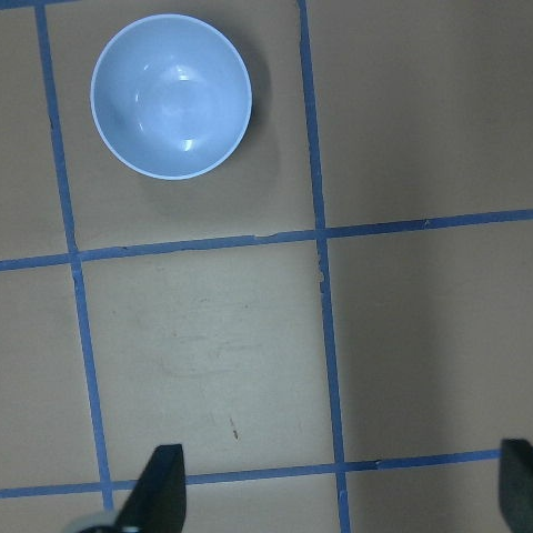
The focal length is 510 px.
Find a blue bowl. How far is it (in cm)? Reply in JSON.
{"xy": [171, 96], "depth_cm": 47.2}
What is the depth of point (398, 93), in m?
0.481
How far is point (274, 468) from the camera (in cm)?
52.8
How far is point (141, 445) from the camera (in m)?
0.527
